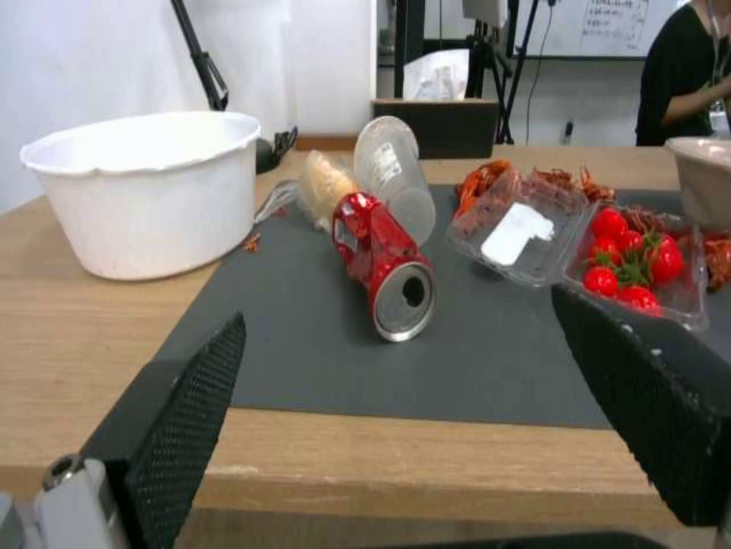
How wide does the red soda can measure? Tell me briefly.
About 0.056 m across.
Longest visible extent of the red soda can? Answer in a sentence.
My estimate is 0.135 m.
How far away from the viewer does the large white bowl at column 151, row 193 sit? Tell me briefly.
Maybe 0.327 m.
